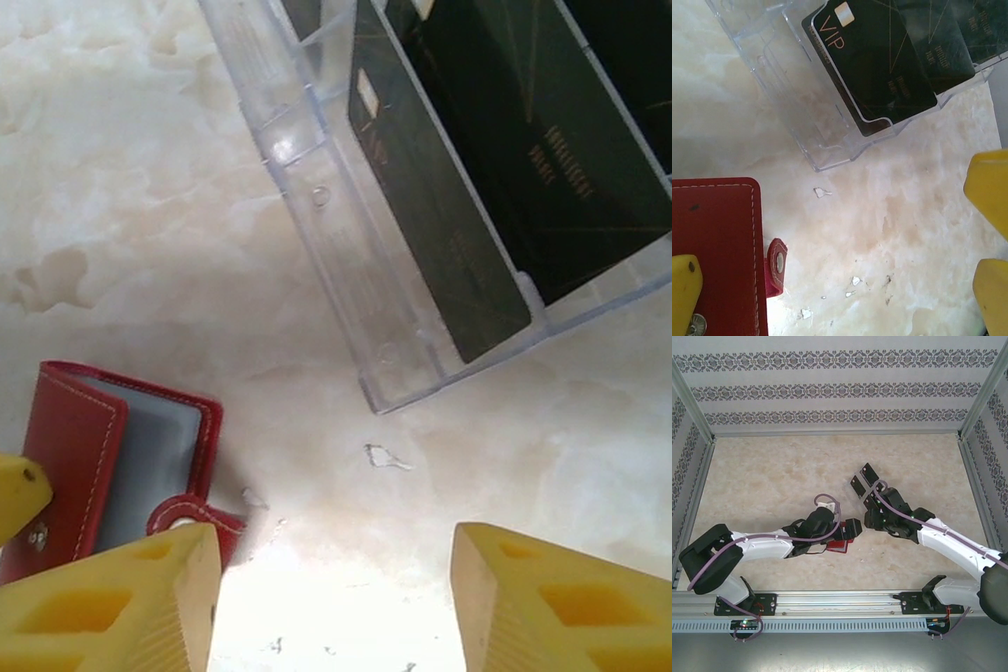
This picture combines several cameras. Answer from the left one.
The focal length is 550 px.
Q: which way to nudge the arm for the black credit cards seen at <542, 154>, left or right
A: Right
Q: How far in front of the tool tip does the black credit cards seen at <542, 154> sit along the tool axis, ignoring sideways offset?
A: Around 3.9 cm
